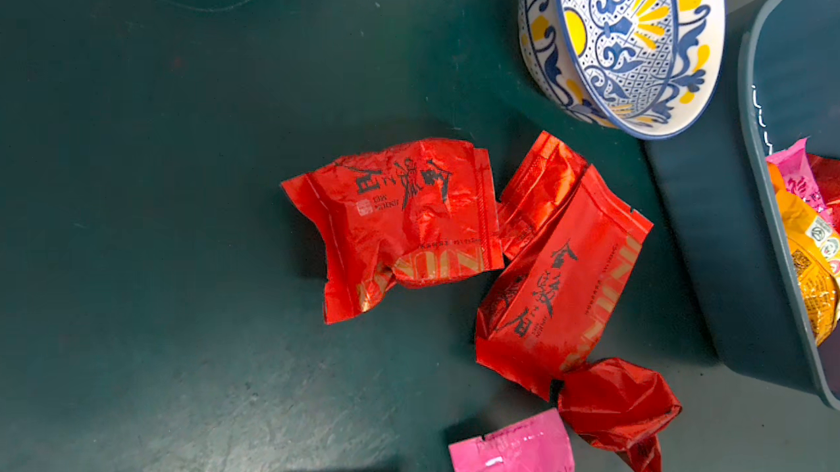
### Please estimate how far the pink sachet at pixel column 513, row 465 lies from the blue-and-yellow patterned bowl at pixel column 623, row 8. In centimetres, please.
The straight-line distance between the pink sachet at pixel column 513, row 465 and the blue-and-yellow patterned bowl at pixel column 623, row 8 is 22.9 centimetres.

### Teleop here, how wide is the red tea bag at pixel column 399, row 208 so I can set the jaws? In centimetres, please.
For the red tea bag at pixel column 399, row 208, the width is 5.1 centimetres.

